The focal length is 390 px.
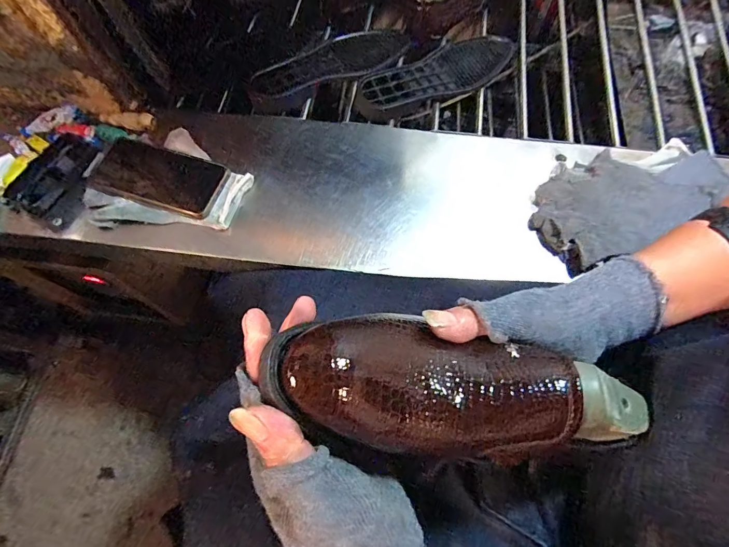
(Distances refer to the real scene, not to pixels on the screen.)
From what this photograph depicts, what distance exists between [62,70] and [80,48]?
5.7cm

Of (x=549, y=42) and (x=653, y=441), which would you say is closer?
(x=653, y=441)

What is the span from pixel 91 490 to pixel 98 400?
0.700ft

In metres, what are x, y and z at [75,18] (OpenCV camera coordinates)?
(-0.317, -0.280, 0.433)

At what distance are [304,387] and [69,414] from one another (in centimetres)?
113.0

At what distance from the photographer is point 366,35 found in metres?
0.645

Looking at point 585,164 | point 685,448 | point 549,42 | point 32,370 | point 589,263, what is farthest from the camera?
point 32,370

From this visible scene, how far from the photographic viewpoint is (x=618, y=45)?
77.1cm

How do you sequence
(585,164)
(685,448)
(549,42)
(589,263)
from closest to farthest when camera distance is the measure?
(685,448), (589,263), (585,164), (549,42)

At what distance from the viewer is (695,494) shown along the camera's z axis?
22.4 cm

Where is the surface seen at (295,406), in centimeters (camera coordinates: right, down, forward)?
(-3.7, 7.1, 21.0)

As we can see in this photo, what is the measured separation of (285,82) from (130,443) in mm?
974

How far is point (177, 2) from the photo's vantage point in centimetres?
56.4

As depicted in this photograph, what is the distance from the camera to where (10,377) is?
35.66 inches

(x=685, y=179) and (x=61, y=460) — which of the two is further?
(x=61, y=460)

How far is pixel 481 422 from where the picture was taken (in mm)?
228

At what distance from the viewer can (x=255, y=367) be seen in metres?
0.216

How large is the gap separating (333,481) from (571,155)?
0.495 m

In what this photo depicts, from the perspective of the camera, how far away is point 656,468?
25.3 cm

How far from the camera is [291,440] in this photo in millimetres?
203

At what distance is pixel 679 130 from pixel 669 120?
2.6 centimetres

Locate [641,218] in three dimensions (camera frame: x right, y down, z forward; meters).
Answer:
(0.315, -0.063, 0.449)
